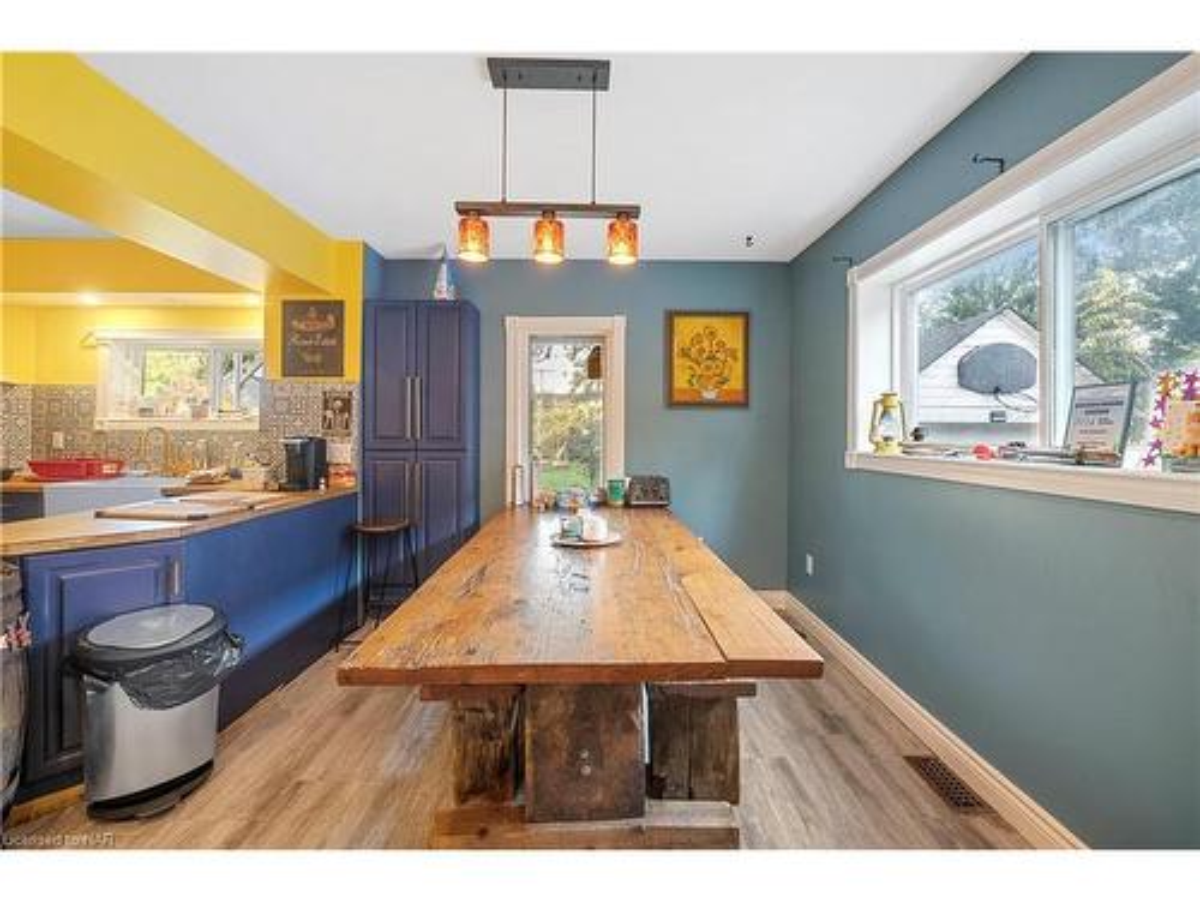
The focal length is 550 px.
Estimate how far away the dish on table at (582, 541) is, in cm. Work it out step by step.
Endpoints: (550, 543), (621, 540)
Actual span ≈ 27.7 cm
Span in pixels = √((621 − 550)² + (543 − 540)²) = 71 px
Distance from the camera = focal length × actual span / span in pixels = 550 × 27.7 / 71 = 214.6 cm
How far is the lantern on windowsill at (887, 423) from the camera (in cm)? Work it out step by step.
Endpoints: (887, 391), (887, 455)
Actual span ≈ 31.1 cm
Span in pixels = 455 − 391 = 64 px
Distance from the camera = focal length × actual span / span in pixels = 550 × 31.1 / 64 = 267.3 cm
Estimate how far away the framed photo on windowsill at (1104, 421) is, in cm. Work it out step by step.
Endpoints: (1099, 382), (1099, 456)
Actual span ≈ 21.3 cm
Span in pixels = 456 − 382 = 74 px
Distance from the camera = focal length × actual span / span in pixels = 550 × 21.3 / 74 = 158.3 cm
